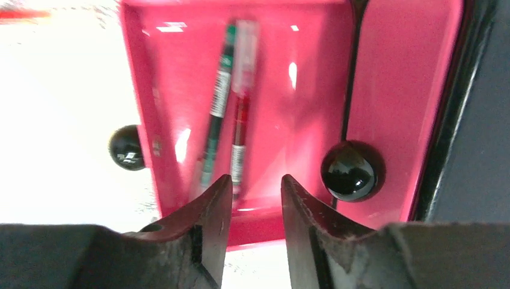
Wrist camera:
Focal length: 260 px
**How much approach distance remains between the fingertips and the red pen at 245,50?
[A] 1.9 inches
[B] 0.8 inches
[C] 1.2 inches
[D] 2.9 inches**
[D] 2.9 inches

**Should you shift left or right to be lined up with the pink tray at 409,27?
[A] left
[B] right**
[B] right

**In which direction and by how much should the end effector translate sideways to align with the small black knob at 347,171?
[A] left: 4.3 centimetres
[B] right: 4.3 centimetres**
[B] right: 4.3 centimetres

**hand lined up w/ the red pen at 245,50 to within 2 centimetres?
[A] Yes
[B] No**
[B] No

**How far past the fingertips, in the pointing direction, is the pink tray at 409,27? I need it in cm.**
2.2 centimetres

